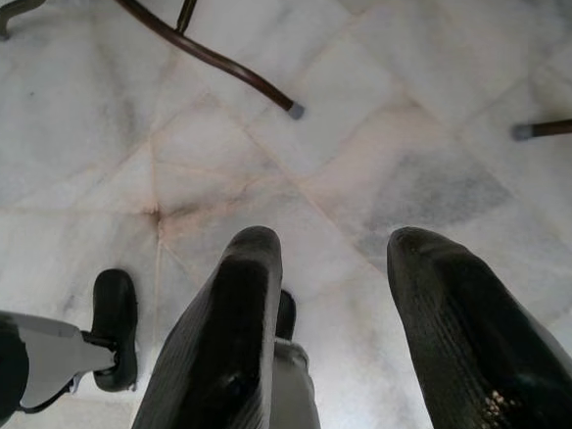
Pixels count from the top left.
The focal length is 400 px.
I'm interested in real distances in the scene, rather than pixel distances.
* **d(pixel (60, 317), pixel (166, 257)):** 8 inches
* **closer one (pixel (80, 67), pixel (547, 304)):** pixel (547, 304)
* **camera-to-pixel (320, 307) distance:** 26 inches
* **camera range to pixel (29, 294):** 27 inches
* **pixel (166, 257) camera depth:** 27 inches
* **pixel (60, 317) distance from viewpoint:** 27 inches
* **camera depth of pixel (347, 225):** 26 inches
